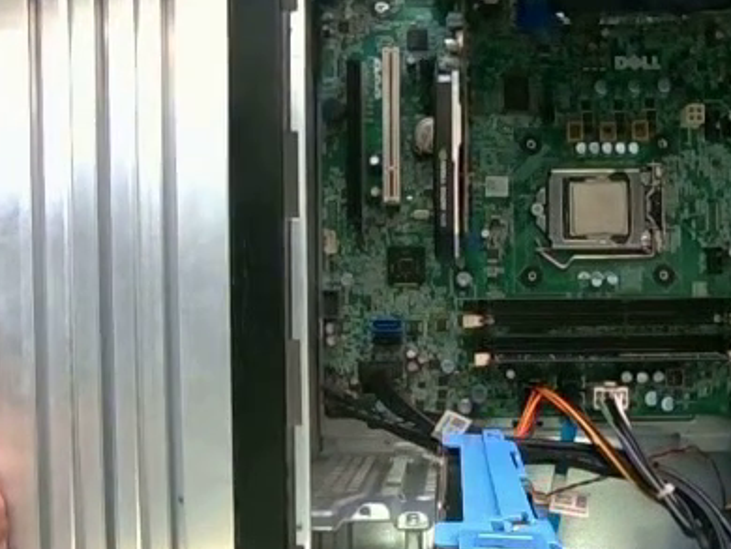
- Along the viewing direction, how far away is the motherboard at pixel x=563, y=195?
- Maybe 408 millimeters.
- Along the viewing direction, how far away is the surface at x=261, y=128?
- Maybe 276 millimeters.
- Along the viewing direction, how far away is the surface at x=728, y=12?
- Maybe 408 millimeters.
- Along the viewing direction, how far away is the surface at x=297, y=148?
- Maybe 279 millimeters.
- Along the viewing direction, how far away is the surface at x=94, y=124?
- Maybe 466 millimeters.
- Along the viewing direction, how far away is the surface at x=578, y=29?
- Maybe 418 millimeters.
